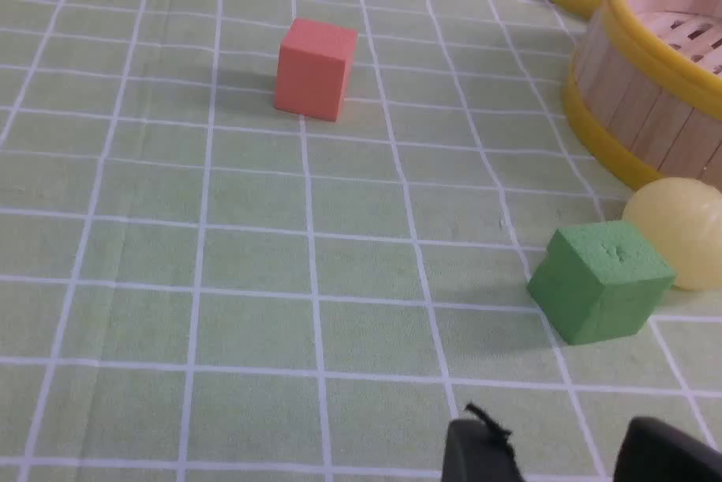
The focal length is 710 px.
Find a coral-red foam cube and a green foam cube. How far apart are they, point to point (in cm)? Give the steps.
Coral-red foam cube: at (316, 69), depth ≈ 36.4 cm
Green foam cube: at (602, 280), depth ≈ 26.5 cm
Offset across the image ≈ 14.9 cm
Depth offset = 36.4 - 26.5 = 9.9 cm
Total distance = √(offset across the image² + depth offset²) = √(14.9² + 9.9²) = 17.9 cm
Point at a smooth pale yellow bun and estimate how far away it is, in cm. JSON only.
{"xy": [693, 234], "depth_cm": 29.8}
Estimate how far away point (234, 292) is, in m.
0.285
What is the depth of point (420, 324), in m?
0.284
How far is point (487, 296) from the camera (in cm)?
30.0
